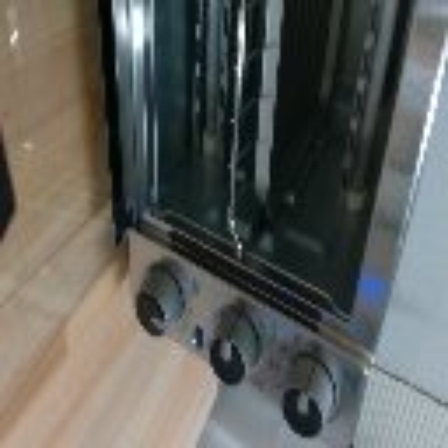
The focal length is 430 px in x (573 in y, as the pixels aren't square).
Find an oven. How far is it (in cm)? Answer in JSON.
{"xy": [260, 211], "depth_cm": 35.3}
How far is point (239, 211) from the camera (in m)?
0.351
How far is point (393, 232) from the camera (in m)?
0.252
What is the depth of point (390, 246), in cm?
25.6
